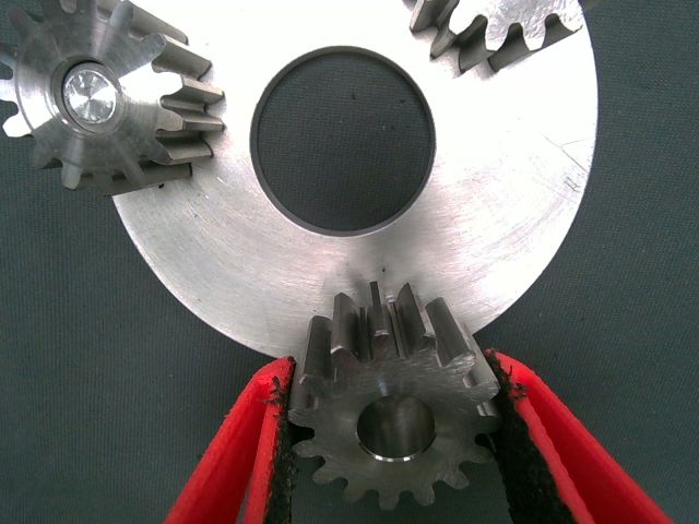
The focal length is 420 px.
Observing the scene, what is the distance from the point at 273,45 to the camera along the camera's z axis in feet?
0.359

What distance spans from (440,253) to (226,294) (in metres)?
0.066

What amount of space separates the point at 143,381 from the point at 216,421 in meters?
0.029

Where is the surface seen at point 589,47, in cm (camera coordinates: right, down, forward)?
(6.2, -5.8, 10.9)

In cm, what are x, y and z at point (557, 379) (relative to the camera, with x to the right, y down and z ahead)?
(7.1, 3.8, 14.4)

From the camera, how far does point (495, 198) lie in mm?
120

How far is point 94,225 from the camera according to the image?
126mm

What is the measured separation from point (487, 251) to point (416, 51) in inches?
2.31

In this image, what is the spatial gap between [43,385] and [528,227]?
17.0 cm

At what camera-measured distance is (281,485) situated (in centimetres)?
6.9

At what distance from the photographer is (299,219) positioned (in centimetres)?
12.7

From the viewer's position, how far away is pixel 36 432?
0.152 meters

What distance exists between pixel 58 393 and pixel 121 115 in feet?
0.362

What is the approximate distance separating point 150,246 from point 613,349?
6.05 inches

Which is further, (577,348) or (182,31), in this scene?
(577,348)

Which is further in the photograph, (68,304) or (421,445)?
(68,304)

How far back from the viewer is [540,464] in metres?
0.066

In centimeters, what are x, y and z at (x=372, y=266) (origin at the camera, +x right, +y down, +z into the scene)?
(0.6, -0.1, 12.6)

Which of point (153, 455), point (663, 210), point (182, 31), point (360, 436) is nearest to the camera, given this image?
point (360, 436)

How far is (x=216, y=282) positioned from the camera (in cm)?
12.8

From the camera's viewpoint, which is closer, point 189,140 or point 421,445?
point 421,445

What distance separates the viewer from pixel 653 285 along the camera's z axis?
0.441ft

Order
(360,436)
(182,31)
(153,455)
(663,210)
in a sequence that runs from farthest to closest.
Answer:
(153,455), (663,210), (182,31), (360,436)
